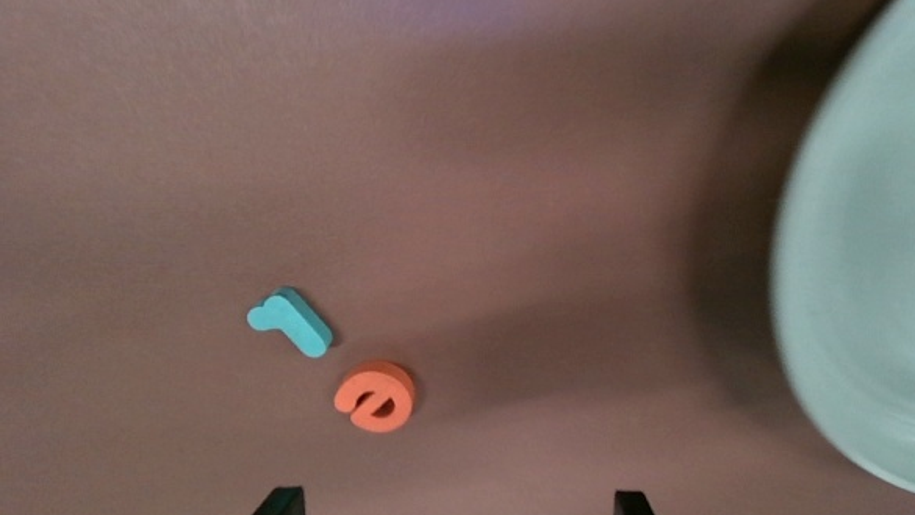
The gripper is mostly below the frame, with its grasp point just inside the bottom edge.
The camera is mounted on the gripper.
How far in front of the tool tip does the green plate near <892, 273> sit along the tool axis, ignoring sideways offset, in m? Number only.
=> 0.034
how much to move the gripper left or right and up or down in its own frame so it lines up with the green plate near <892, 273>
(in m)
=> right by 0.135, up by 0.062
